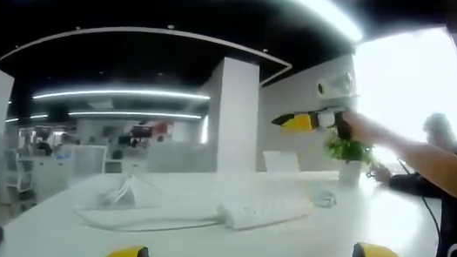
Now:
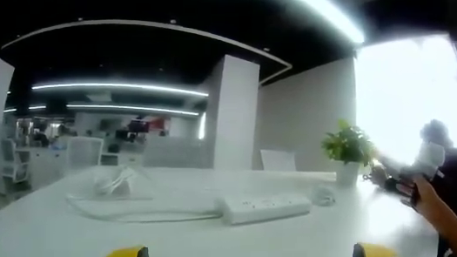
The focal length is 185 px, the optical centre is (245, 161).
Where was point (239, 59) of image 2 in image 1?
[239, 61]
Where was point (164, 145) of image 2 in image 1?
[167, 149]
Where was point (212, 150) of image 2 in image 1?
[215, 153]
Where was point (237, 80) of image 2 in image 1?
[237, 82]
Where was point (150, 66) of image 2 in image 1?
[150, 72]
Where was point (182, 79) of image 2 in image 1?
[182, 83]
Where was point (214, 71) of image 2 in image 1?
[214, 74]
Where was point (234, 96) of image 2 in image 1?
[235, 98]
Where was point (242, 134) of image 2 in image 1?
[245, 136]
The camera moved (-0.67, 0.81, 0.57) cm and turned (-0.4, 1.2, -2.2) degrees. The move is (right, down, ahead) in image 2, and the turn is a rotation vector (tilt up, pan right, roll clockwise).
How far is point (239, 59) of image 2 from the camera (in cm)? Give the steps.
Match in image 1: (239, 61)
Lens distortion: too large to triangulate
Estimated depth ≈ 295.0 cm
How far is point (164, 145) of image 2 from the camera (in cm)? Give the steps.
Match in image 1: (167, 149)
Lens distortion: too large to triangulate
Estimated depth ≈ 119.2 cm
